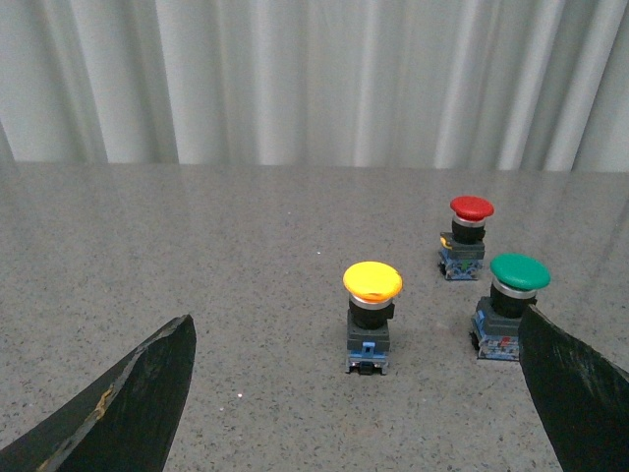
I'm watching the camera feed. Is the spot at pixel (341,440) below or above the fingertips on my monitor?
below
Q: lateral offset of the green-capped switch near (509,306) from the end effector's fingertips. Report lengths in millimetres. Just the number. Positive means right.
127
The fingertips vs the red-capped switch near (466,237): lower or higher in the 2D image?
lower
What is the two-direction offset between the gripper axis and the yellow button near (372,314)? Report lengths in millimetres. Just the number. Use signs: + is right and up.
30, -101
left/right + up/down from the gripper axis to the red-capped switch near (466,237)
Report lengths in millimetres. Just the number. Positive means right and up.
132, -108
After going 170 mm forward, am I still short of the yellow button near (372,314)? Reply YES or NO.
NO
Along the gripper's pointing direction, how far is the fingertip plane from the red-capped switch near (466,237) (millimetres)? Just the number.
238
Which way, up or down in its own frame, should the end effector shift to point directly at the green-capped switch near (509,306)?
down
